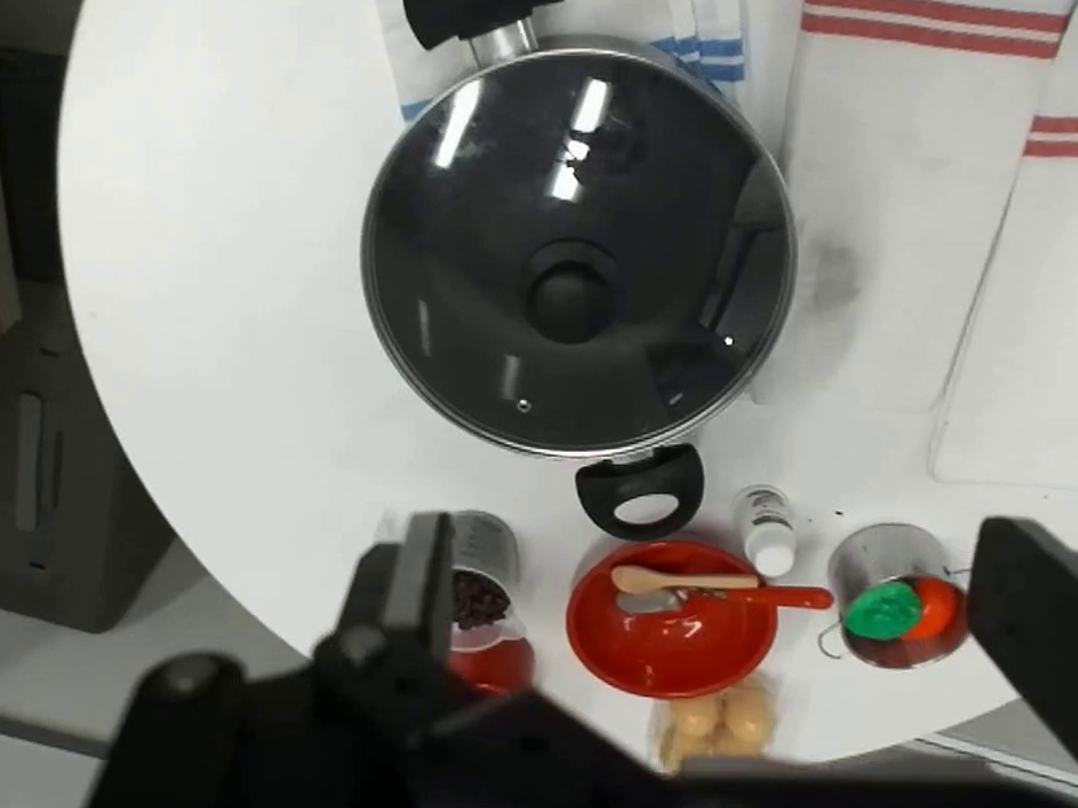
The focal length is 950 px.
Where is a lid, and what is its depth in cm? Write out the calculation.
Position in the image: (477, 310)
Edges: (429, 404), (728, 104)
Span in pixels = sqrt((728 - 429)^2 + (404 - 104)^2) = 424 px
Physical span ≈ 24.4 cm
Distance = focal length * physical span / span in pixels = 950 * 24.4 / 424 = 54.7 cm
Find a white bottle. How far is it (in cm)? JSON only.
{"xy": [766, 517], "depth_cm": 71.7}
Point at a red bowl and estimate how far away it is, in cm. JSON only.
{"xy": [671, 646], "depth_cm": 80.5}
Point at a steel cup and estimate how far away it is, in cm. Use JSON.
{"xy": [872, 556], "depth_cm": 73.7}
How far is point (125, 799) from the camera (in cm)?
9.1
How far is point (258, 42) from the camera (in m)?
0.60
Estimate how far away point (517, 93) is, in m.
0.49
